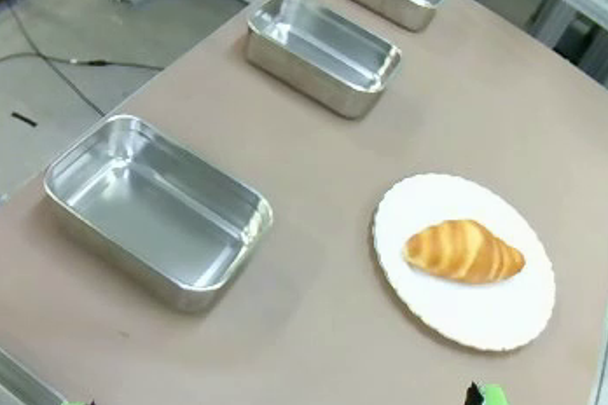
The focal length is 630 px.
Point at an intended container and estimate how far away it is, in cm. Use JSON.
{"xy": [154, 203], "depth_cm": 59.4}
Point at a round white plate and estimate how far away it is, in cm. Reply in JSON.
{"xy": [470, 327], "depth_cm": 59.7}
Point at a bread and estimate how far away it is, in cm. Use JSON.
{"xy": [463, 250], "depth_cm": 61.1}
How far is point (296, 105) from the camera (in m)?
0.742
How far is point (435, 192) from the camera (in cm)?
69.3
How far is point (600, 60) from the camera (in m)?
2.008
